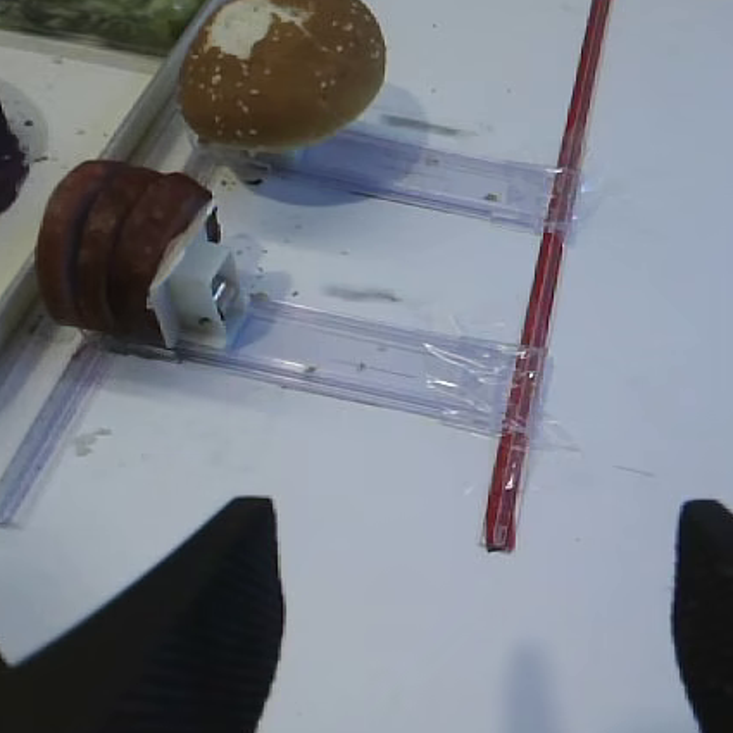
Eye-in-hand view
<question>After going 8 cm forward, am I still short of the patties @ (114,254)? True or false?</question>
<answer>True.</answer>
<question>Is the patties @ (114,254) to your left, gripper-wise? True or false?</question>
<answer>True.</answer>
